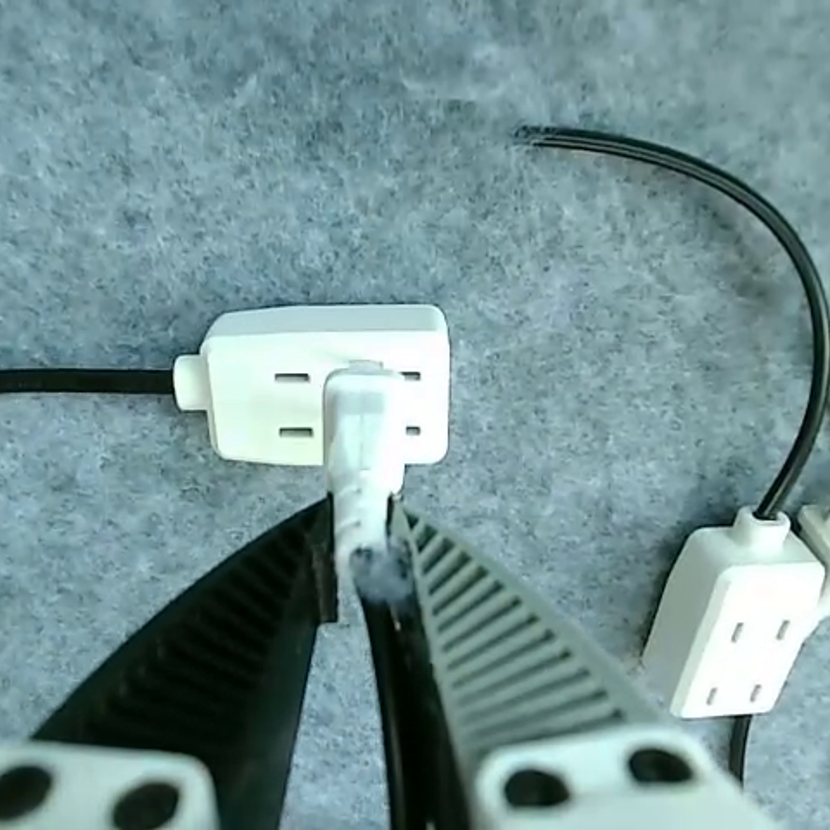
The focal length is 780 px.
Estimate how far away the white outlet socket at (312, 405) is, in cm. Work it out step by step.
Actual span ≈ 3.3 cm
Opposite edges: (311, 307), (313, 466)
Apparent span = sqrt((313 - 311)^2 + (466 - 307)^2) = 159 px
Depth = focal length * actual span / apparent span = 780 * 3.3 / 159 = 16.2 cm
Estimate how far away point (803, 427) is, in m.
0.17
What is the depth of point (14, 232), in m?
0.16
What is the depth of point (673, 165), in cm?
15.3
